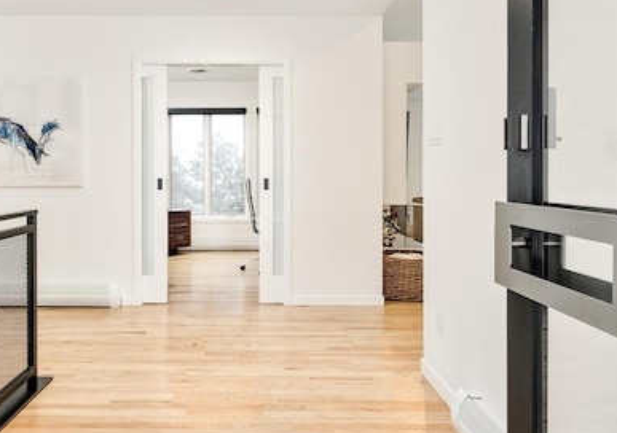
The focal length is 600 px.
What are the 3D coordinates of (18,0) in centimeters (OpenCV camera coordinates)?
(-216, -161, 424)

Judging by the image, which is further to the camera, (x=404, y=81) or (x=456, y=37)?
(x=404, y=81)

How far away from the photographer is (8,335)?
271cm

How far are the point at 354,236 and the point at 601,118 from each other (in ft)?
13.5

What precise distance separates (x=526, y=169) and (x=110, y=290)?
422 centimetres

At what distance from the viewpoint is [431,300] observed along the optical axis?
3.23 meters

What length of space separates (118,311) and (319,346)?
1800mm

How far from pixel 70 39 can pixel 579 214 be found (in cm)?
472

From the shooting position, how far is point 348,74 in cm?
499

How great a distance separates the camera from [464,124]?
2.64 metres

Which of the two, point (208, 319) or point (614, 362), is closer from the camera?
point (614, 362)

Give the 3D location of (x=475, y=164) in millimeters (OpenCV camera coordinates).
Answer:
(668, -211, 2516)

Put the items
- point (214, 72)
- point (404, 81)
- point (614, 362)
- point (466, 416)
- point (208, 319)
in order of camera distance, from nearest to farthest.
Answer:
1. point (614, 362)
2. point (466, 416)
3. point (208, 319)
4. point (404, 81)
5. point (214, 72)

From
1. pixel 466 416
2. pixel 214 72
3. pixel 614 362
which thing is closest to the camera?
pixel 614 362

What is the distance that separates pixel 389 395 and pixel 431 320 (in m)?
0.48

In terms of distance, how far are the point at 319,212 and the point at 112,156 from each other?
1774 millimetres

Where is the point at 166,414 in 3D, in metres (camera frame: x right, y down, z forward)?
(-0.62, 0.86, 2.59)

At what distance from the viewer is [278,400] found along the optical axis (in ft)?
9.22

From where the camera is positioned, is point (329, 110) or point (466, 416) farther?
point (329, 110)

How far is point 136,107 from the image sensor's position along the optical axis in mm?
4815

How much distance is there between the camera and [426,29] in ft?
10.4

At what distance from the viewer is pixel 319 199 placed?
16.5 ft

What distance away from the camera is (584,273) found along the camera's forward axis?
0.94 meters
